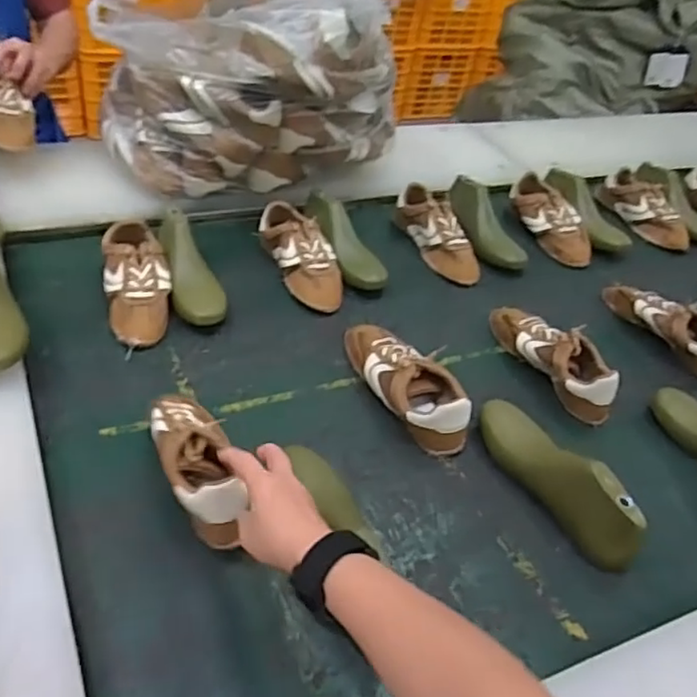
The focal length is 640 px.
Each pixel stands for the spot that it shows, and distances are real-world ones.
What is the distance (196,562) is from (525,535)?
35.7 cm

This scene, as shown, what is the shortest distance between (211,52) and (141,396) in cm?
56.5

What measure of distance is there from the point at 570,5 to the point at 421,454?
5.274 ft

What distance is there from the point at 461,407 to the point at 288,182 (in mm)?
543

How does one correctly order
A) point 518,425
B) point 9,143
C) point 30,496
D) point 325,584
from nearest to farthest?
point 325,584
point 30,496
point 518,425
point 9,143

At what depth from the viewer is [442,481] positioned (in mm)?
740

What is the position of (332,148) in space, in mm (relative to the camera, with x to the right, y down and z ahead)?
(-29, -331, 1088)

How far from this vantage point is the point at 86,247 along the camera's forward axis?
37.80 inches

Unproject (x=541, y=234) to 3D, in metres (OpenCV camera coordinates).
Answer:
(0.352, -0.207, 1.217)

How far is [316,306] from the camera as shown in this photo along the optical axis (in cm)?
93.6

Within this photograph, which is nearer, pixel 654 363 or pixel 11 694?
pixel 11 694

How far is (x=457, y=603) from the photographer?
2.068ft

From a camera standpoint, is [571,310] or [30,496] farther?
[571,310]

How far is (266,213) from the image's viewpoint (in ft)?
3.396

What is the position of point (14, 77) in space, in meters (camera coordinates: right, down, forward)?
(-0.539, -0.435, 1.019)

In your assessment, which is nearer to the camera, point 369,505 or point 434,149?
point 369,505

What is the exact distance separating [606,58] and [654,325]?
3.835 ft

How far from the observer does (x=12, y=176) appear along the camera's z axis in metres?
1.036

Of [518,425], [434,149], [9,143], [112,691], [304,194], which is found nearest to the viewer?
[112,691]

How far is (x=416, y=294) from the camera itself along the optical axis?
1.037m

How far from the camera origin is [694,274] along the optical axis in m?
1.213

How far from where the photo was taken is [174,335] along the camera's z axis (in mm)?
860

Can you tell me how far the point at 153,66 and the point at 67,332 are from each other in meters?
0.453
